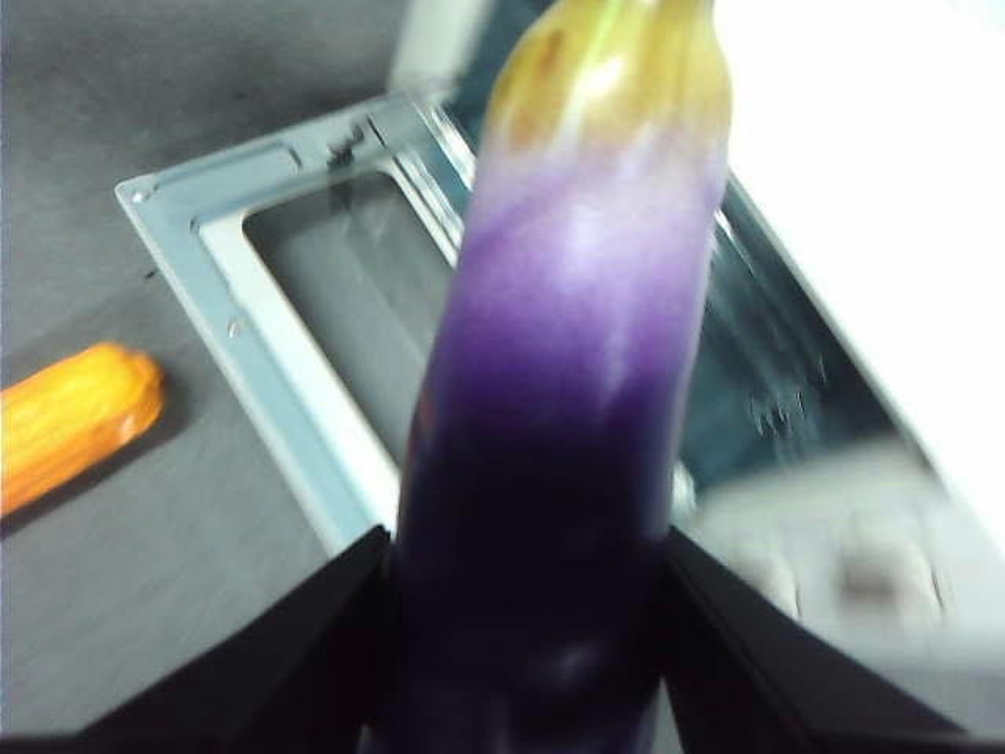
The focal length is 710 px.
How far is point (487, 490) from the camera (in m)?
0.084
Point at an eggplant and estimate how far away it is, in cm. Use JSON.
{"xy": [573, 395], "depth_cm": 8.3}
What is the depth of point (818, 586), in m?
0.317
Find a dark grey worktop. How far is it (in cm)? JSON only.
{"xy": [159, 614], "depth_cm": 31.8}
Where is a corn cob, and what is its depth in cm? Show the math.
Location: (71, 415)
Edge pixels: (38, 371), (95, 466)
Size in pixels = √((95 - 38)² + (466 - 371)²) = 111 px
Actual size ≈ 4.6 cm
Depth = focal length × actual size / size in pixels = 710 × 4.6 / 111 = 29.4 cm
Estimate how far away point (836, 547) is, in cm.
29.8
